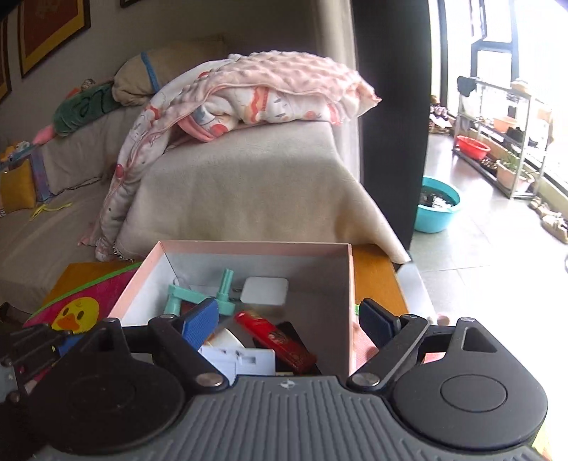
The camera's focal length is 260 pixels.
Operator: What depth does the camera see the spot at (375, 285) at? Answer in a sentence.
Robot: The distance from the camera to the spot at (375, 285) is 27.9 cm.
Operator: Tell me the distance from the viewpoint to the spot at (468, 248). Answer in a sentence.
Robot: The distance from the camera to the spot at (468, 248) comes out to 104.2 cm.
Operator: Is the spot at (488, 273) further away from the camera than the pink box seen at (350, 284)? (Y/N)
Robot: Y
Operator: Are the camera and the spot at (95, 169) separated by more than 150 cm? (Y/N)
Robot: N
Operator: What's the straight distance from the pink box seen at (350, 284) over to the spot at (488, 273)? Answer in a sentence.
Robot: The 3D distance between the pink box seen at (350, 284) and the spot at (488, 273) comes to 111.1 cm.
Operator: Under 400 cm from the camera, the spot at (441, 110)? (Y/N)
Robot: Y
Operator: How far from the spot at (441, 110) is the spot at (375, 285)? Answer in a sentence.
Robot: The direct distance between the spot at (375, 285) and the spot at (441, 110) works out to 313.8 cm.
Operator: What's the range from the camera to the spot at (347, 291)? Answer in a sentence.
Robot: From the look of it, the spot at (347, 291) is 19.8 cm from the camera.
